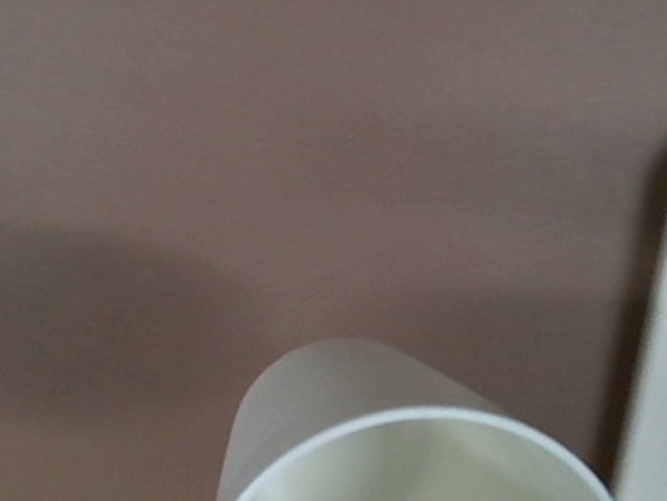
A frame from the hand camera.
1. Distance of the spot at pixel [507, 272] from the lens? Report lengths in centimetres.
31.8
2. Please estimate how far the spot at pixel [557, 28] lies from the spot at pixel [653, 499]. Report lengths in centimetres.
19.2
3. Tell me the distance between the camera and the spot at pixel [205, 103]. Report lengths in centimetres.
29.5
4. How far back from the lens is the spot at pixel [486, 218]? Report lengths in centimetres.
31.3
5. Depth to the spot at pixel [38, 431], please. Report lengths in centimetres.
31.1
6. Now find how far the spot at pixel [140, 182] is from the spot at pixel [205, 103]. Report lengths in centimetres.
3.8
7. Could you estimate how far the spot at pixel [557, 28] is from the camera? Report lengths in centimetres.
30.4
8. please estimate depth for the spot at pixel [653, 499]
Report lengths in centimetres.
33.8
